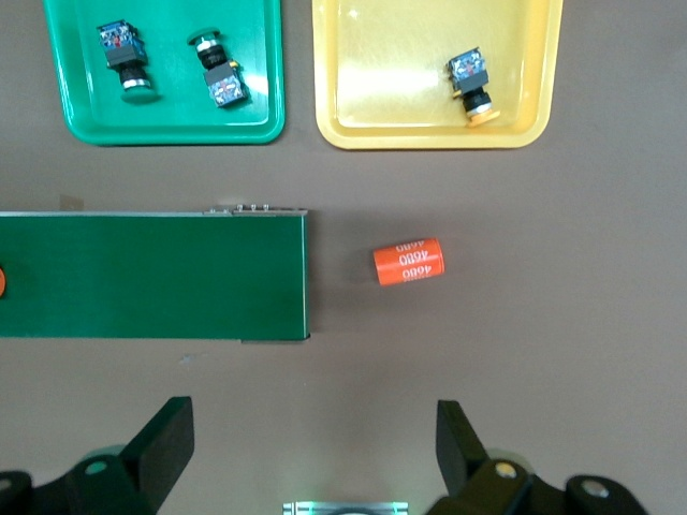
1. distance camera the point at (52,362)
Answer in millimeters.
587
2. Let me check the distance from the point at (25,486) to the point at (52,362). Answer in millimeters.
602
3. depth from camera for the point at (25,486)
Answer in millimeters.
100
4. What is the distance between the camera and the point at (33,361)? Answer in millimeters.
586
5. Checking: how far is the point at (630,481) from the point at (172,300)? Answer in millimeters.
729
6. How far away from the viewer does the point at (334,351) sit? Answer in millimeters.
581
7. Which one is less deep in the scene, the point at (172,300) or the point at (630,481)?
point at (172,300)
